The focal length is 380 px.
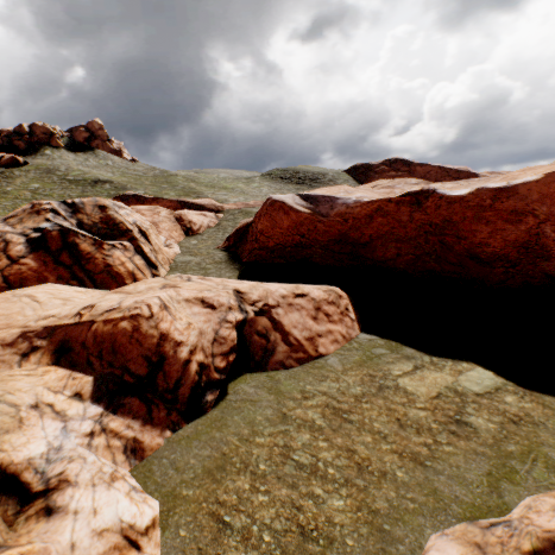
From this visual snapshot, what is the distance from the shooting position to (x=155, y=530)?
10122mm

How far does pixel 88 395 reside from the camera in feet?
41.0

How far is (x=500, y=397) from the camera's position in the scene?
16658 millimetres

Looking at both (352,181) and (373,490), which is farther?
(352,181)

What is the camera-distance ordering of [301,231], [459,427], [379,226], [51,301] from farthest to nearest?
[301,231] > [379,226] > [51,301] > [459,427]

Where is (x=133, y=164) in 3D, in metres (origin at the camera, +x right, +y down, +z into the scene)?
(-28.96, -22.80, 72.92)

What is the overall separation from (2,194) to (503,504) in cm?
5677

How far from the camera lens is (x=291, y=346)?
18.5 meters

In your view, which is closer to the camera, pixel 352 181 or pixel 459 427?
pixel 459 427

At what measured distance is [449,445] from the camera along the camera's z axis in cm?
1412

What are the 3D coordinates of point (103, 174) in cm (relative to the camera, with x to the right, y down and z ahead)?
(-2991, -1789, 6229)

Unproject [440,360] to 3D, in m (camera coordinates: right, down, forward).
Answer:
(7.67, 3.85, 19.02)

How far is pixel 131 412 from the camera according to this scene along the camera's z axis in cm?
1280

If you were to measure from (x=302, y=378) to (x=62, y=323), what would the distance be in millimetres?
10197

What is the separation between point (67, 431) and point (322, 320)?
42.0 ft

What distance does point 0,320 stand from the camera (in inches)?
613

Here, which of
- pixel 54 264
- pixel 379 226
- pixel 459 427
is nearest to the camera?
pixel 459 427

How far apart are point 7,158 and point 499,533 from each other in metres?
70.8

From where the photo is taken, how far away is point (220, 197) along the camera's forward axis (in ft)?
177

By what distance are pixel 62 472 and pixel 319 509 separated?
700 cm

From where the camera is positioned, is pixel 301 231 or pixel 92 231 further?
pixel 301 231

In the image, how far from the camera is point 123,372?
13.4 metres

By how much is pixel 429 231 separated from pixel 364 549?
2055 cm
